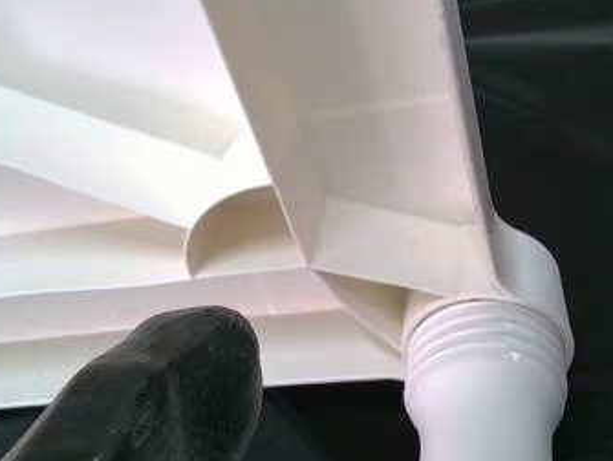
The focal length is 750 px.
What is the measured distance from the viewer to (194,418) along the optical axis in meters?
0.08

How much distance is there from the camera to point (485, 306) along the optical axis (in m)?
0.21

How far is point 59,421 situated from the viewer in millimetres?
70

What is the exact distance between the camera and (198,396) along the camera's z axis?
8.5 cm

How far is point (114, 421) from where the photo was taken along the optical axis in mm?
68

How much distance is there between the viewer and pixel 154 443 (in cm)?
7.1

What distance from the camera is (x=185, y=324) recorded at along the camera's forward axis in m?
0.09
